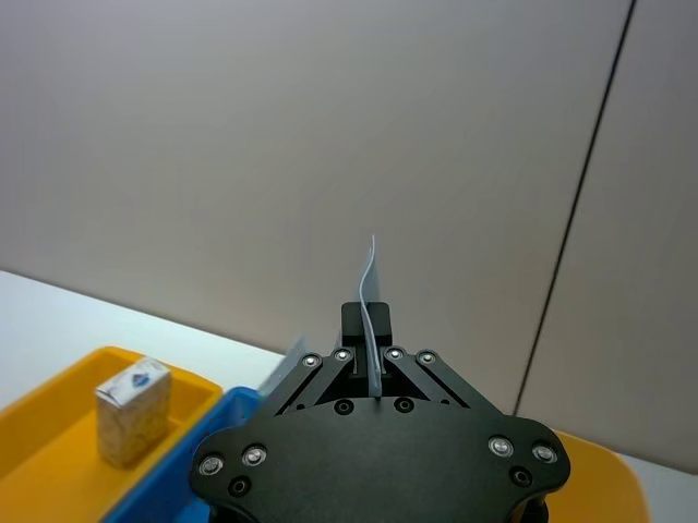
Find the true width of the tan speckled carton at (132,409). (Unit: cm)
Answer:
7.2cm
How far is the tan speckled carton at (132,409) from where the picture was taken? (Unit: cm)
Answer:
38.6cm
